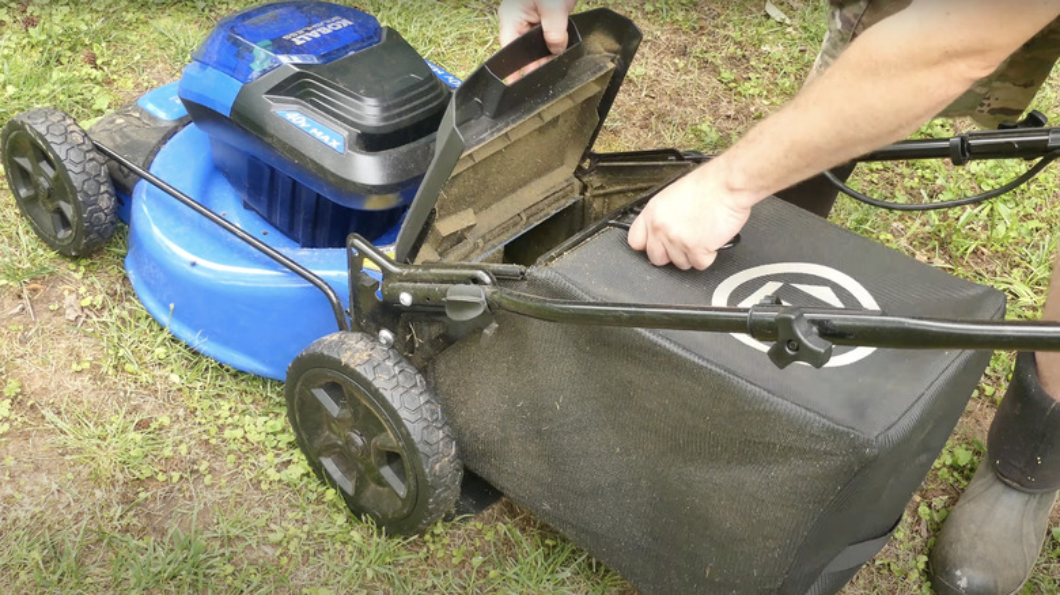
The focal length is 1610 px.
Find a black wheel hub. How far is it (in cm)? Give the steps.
Location: (355, 444)
Opposite edges: (307, 372), (402, 516)
Size in pixels = sqrt((402 - 307)^2 + (516 - 372)^2) = 173 px
Actual size: about 20.4 cm
Depth = focal length * actual size / size in pixels = 1610 * 20.4 / 173 = 189.8 cm
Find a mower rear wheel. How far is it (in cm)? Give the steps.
Location: (374, 431)
Opposite edges: (311, 344), (436, 519)
Size in pixels = sqrt((436 - 311)^2 + (519 - 344)^2) = 215 px
Actual size: about 24.7 cm
Depth = focal length * actual size / size in pixels = 1610 * 24.7 / 215 = 185.0 cm
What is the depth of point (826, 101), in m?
1.552
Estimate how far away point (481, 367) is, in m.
1.803
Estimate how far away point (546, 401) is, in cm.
174.8
